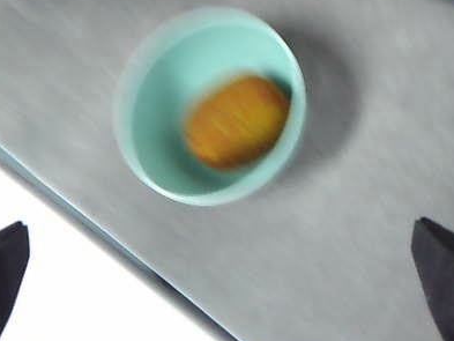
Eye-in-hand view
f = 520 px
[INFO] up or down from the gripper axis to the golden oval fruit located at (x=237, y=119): down
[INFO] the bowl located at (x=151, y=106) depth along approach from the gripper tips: 0.22 metres
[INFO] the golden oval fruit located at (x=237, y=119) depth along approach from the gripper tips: 0.18 metres
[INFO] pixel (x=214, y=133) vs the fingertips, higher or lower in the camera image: higher
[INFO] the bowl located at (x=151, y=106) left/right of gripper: left
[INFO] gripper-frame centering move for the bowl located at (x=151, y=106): left by 0.05 metres, down by 0.05 metres
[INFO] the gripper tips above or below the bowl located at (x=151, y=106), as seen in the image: below
